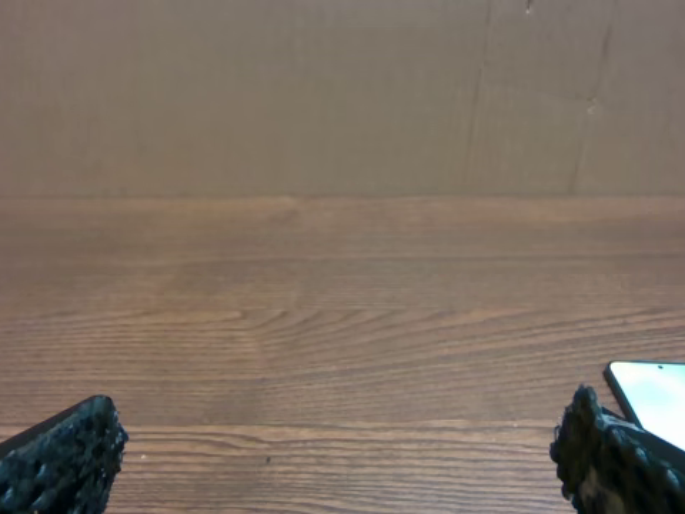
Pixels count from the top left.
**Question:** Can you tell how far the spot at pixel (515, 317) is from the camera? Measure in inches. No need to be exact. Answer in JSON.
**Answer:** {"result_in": 15}

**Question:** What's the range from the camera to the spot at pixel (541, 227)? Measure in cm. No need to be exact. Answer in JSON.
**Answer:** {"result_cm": 53}

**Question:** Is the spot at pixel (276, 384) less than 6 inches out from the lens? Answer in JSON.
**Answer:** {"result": false}

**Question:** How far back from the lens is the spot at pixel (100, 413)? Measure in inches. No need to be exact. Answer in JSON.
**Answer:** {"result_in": 4}

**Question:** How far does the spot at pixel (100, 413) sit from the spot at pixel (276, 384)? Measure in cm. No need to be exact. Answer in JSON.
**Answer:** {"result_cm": 25}

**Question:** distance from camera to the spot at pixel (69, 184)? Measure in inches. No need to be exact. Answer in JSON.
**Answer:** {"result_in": 24}

